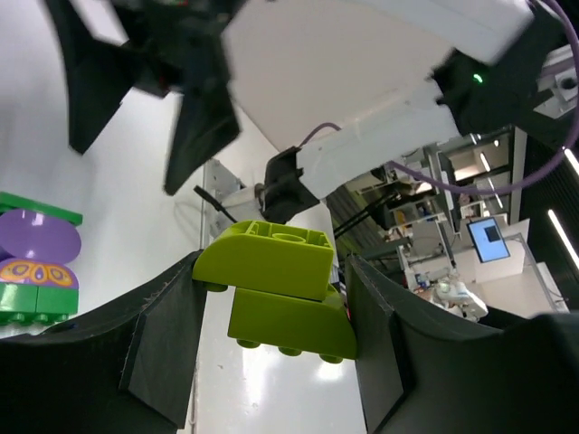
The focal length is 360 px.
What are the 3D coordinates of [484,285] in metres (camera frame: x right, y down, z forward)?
(1.954, 0.692, 3.591)

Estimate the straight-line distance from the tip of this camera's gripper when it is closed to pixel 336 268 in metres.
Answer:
0.891

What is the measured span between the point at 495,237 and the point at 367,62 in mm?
3310

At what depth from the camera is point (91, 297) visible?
0.324 metres

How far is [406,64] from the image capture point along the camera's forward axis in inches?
27.77

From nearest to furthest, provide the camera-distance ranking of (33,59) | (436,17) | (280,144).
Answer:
(436,17) → (33,59) → (280,144)

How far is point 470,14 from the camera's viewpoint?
30.6 cm

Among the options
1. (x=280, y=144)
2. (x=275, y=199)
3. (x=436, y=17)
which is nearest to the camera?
(x=436, y=17)

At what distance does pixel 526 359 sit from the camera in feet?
0.138

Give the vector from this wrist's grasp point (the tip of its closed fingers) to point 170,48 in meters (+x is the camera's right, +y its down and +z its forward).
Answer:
(-0.080, -0.138, 0.099)

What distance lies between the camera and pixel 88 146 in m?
0.298

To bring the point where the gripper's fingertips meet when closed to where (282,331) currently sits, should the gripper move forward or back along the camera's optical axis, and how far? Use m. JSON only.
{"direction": "back", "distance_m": 0.026}

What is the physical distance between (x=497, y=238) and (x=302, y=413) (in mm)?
3437

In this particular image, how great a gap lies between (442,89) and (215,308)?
0.385m

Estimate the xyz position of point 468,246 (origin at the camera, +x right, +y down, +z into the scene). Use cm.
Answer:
(177.1, 29.3, 356.5)

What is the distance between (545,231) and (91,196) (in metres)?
4.164

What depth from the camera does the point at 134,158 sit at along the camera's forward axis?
16.93 inches

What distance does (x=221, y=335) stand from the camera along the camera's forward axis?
467 mm

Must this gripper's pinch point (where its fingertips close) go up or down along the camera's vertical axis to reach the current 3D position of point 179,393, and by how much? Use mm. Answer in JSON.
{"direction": "down", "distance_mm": 38}

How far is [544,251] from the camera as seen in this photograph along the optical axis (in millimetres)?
3502

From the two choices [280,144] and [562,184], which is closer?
[280,144]

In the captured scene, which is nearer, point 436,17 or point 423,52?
point 436,17

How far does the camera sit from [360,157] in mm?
436

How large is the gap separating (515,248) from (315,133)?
3.403 m

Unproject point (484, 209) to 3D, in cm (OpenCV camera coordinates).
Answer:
(207.5, -8.8, 381.7)

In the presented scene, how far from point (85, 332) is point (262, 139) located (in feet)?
2.543

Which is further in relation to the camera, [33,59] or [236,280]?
[33,59]
